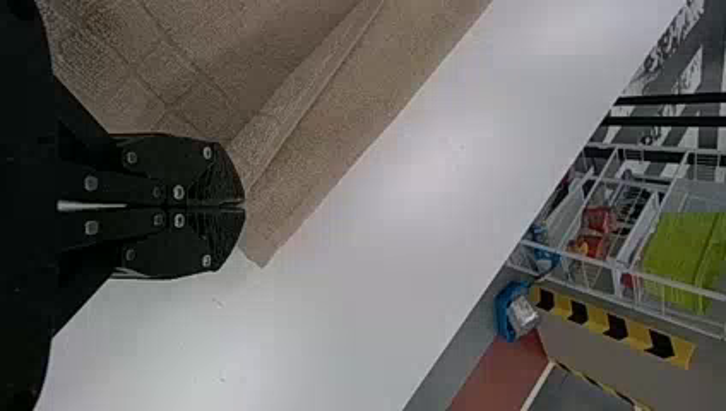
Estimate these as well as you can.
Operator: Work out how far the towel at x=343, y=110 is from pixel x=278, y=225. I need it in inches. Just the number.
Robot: 3.9
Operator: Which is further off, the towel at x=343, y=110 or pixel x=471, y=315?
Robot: pixel x=471, y=315
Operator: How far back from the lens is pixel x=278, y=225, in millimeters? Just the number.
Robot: 268
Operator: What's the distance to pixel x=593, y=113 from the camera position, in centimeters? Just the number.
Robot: 59.2
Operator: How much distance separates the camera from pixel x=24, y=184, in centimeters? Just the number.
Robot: 9.2
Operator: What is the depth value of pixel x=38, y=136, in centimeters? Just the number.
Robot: 9.3
